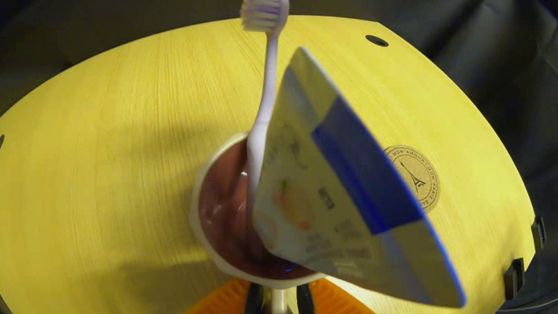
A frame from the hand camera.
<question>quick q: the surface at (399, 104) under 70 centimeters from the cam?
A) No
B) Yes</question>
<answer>B)</answer>
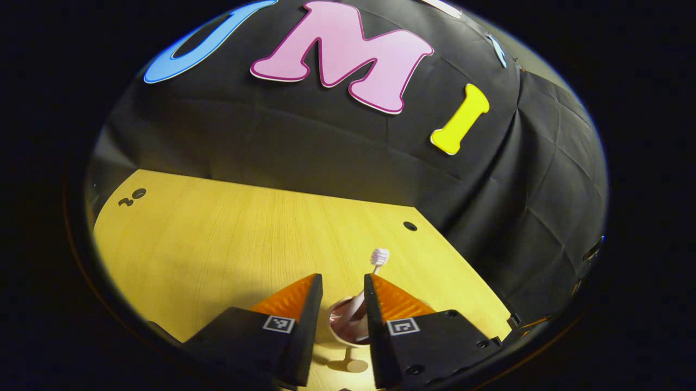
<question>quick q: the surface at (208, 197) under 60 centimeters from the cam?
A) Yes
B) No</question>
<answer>A)</answer>
